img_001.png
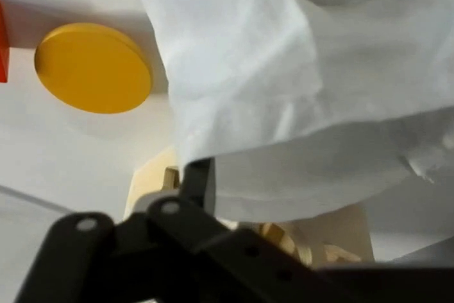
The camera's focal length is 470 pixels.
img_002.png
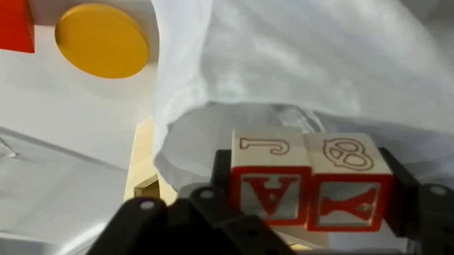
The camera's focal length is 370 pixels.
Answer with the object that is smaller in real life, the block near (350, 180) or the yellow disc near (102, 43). the block
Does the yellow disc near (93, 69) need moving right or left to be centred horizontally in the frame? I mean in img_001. right
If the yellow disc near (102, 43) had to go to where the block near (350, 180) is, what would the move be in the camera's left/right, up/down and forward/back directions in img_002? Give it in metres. right 0.147 m, then down 0.084 m, then back 0.157 m
